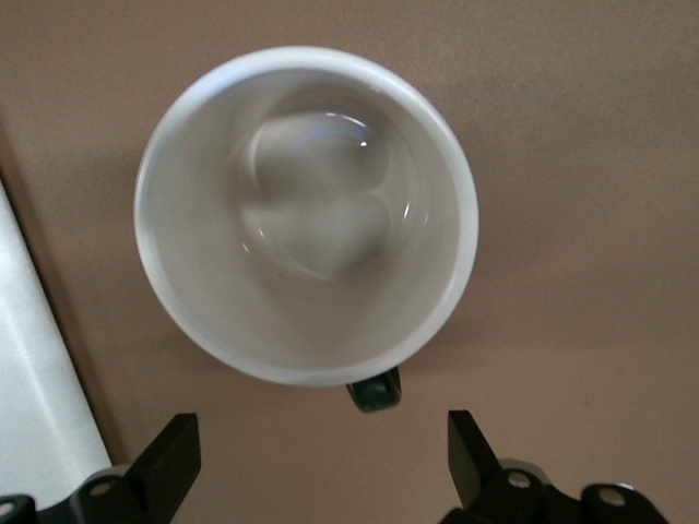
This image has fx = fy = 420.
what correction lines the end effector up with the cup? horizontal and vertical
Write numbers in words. One centimetre to the left, then eight centimetres up.
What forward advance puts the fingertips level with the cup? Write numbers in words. Four centimetres.
